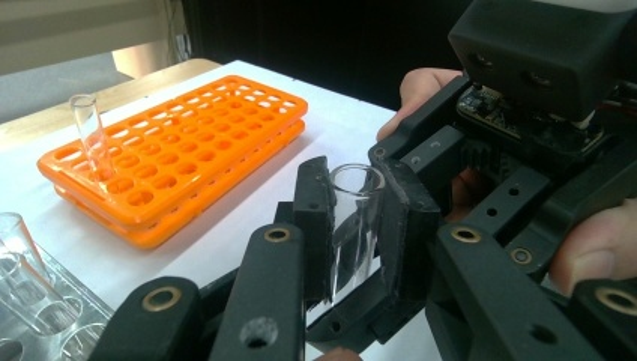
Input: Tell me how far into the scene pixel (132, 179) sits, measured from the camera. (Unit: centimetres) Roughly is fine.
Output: 26 cm
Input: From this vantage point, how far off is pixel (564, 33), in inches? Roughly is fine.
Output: 3 in
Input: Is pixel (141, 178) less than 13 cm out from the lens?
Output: no
